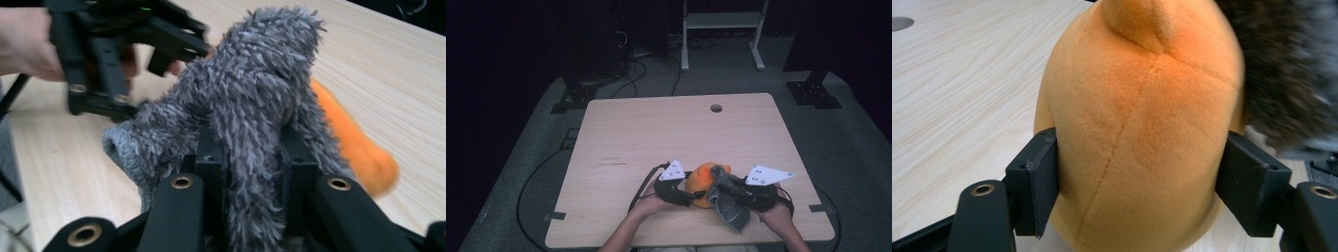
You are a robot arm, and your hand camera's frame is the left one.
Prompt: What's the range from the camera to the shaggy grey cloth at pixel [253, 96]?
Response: Roughly 8.1 centimeters.

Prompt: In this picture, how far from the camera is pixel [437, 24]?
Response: Approximately 149.1 centimeters.

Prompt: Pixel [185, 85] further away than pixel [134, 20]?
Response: no

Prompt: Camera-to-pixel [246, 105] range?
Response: Pixel [246, 105] sits about 8.2 centimeters away.

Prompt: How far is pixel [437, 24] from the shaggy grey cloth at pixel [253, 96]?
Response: About 193.0 centimeters.

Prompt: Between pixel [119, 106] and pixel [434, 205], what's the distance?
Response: They're about 25.6 centimeters apart.

